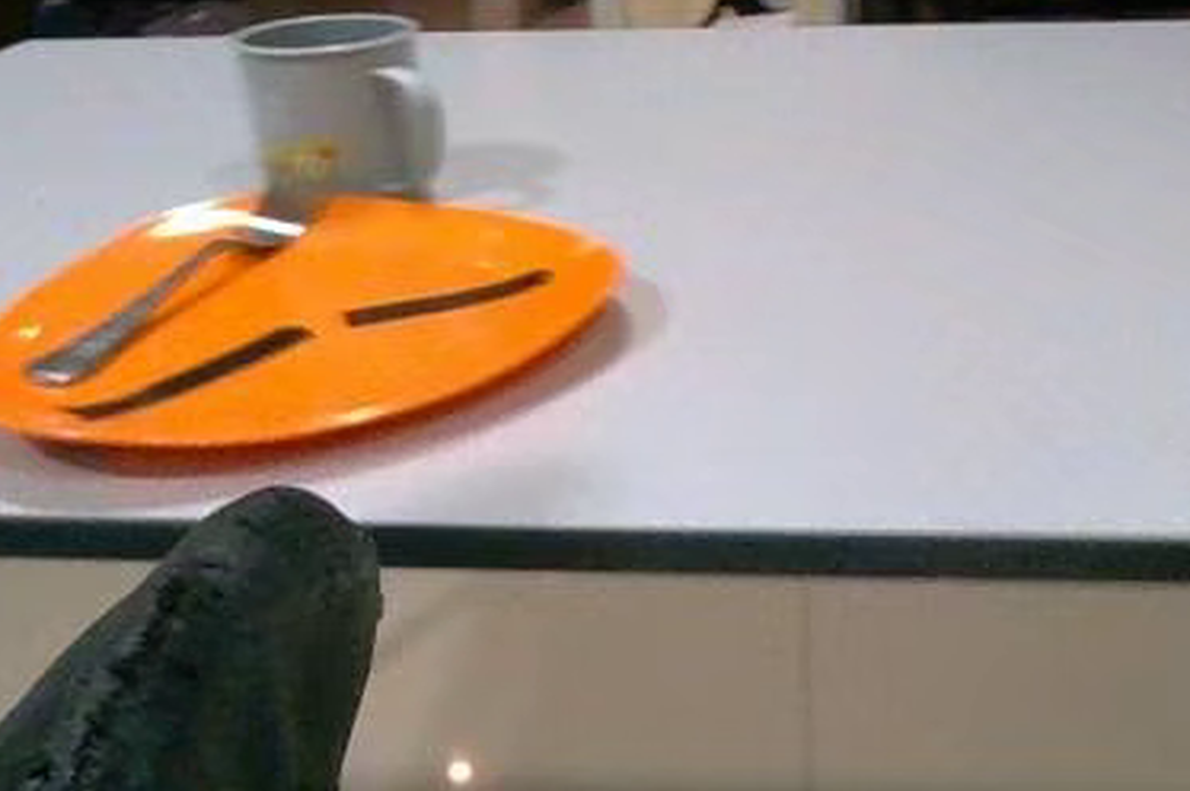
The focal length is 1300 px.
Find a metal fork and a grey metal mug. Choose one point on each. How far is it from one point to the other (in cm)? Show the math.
Metal fork: pixel (151, 304), depth: about 45.2 cm
Grey metal mug: pixel (342, 97), depth: about 53.7 cm
Difference in the image plane: about 10.5 cm
Depth difference = 53.7 - 45.2 = 8.5 cm
Total distance = sqrt(difference in the image plane^2 + depth difference^2) = sqrt(10.5^2 + 8.5^2) = 13.5 cm
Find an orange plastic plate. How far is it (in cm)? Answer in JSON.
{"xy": [374, 310], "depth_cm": 44.8}
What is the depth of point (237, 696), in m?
0.075
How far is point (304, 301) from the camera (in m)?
0.460
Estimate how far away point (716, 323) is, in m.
0.441
